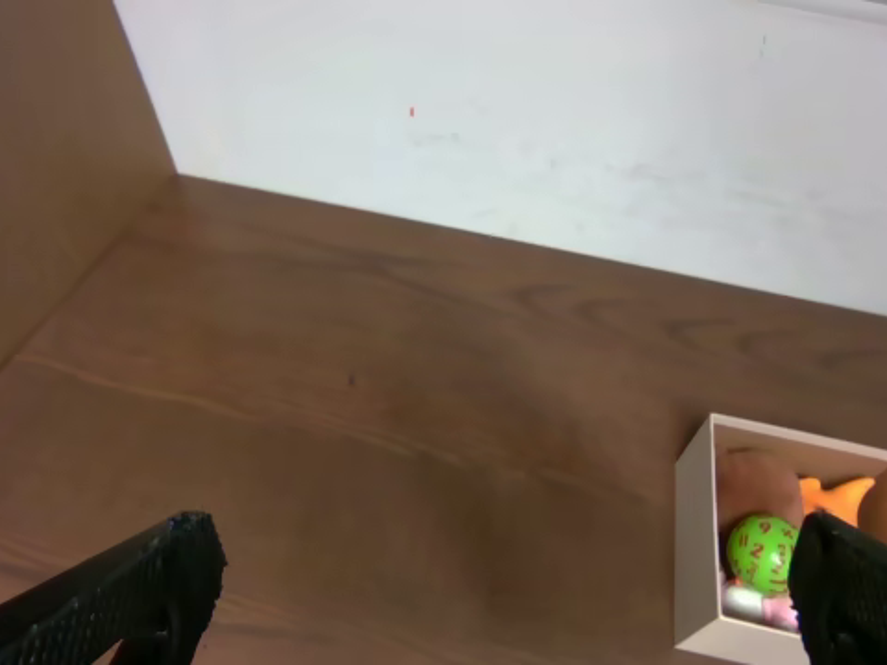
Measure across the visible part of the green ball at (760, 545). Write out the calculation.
Physical size ≈ 5.8 cm
Endpoints: (754, 587), (766, 516)
Size in pixels = √((766 - 754)² + (587 - 516)²) = 72 px
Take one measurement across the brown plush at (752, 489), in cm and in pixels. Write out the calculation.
Physical size ≈ 7.6 cm
Endpoints: (718, 493), (799, 485)
Size in pixels = √((799 - 718)² + (493 - 485)²) = 81 px
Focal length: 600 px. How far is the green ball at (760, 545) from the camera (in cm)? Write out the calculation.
Depth = focal length · physical size / size in pixels = 600 · 5.8 / 72 = 48.3 cm
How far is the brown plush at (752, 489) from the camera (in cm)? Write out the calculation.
Depth = focal length · physical size / size in pixels = 600 · 7.6 / 81 = 56.3 cm
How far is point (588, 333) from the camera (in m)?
0.749
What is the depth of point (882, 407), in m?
0.720
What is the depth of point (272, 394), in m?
0.649
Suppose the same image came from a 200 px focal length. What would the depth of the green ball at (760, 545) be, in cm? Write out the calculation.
Depth = focal length · physical size / size in pixels = 200 · 5.8 / 72 = 16.1 cm
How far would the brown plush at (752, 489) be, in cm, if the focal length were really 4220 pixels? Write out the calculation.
Depth = focal length · physical size / size in pixels = 4220 · 7.6 / 81 = 396.0 cm
